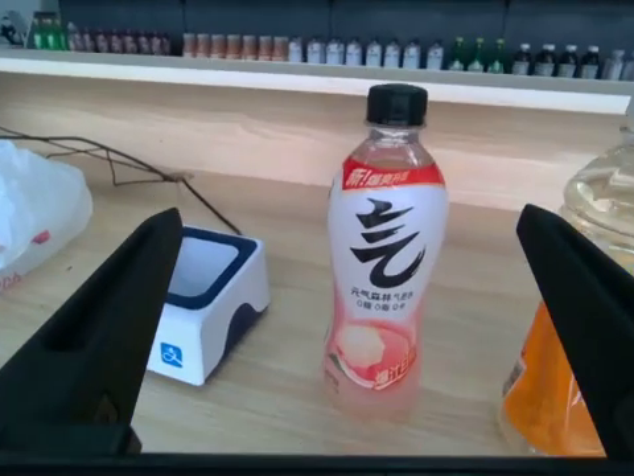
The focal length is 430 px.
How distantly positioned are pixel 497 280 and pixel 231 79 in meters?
0.377

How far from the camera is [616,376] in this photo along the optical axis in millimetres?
82

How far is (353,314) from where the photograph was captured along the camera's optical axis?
24.0 cm

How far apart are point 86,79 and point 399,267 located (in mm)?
636

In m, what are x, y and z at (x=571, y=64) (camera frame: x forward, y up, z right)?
(1.652, 0.676, 0.990)

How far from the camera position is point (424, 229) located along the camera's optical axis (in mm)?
213

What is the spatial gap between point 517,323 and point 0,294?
0.452 meters

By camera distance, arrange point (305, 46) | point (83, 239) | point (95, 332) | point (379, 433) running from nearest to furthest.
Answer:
point (95, 332) < point (379, 433) < point (83, 239) < point (305, 46)

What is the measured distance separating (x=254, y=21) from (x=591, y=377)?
222.9 cm

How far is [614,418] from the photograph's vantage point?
0.271 ft

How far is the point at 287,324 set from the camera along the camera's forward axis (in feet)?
1.155

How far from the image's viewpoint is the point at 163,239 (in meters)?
0.107

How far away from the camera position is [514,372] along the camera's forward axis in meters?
0.259

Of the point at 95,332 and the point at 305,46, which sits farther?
the point at 305,46

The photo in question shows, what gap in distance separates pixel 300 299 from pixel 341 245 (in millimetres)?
168

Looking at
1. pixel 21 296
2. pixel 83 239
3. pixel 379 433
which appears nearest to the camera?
pixel 379 433

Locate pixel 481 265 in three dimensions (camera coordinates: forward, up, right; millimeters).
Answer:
(412, -26, 159)

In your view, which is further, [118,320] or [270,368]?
[270,368]

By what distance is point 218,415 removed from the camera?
0.274 meters

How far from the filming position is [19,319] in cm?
36.1

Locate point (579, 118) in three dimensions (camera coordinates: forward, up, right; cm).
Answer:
(44.3, 12.5, 27.3)

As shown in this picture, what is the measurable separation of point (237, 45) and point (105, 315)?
6.903ft
